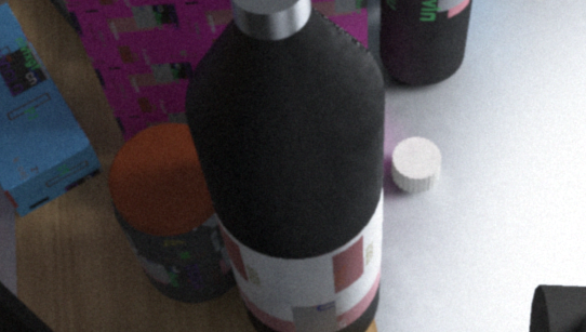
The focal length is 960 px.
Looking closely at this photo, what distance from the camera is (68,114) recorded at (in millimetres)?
657

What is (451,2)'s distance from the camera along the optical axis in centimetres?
60.9

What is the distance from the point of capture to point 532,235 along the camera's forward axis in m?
0.634

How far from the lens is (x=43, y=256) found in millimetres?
649

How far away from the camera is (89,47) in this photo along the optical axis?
56.6cm

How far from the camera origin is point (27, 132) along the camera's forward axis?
2.138 feet

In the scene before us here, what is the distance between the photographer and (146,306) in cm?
62.7

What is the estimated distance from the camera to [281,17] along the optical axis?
34.8 centimetres

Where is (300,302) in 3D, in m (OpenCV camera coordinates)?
(0.004, 0.073, 0.519)

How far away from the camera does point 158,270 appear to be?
579mm
